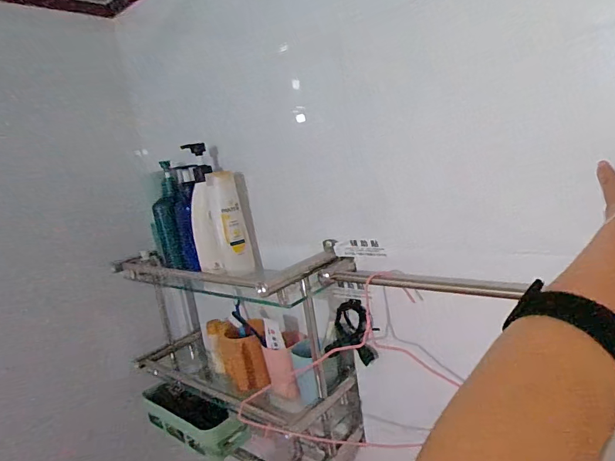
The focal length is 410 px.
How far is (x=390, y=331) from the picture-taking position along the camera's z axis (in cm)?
60.5

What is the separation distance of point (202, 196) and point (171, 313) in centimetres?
36.4

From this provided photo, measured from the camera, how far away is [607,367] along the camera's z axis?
0.634 feet

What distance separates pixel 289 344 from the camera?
71.7 centimetres

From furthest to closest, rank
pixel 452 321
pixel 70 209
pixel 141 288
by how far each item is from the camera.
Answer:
pixel 141 288
pixel 70 209
pixel 452 321

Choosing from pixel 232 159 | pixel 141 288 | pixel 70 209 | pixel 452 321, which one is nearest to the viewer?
pixel 452 321

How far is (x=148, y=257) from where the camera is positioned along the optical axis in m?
0.838

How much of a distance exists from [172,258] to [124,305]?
0.122 meters

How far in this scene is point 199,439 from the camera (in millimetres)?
771

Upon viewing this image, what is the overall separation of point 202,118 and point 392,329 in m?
0.518

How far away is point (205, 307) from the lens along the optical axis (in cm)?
98.8

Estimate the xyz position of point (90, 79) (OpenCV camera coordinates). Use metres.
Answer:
(-0.403, -0.280, 0.780)

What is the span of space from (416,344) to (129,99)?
0.677 meters

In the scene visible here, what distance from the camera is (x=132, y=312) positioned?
0.817 m

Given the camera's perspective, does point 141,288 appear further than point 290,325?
Yes

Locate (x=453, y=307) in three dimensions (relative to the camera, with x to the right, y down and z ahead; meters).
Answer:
(0.198, 0.104, 0.538)

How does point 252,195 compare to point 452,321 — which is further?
point 252,195

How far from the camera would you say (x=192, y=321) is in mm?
1005

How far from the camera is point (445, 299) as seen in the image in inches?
21.29

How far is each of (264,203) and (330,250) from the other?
0.684 ft

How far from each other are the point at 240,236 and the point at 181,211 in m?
0.184

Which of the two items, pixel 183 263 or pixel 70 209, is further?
pixel 183 263

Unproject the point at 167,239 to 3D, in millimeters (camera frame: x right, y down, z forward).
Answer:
(-272, 17, 809)
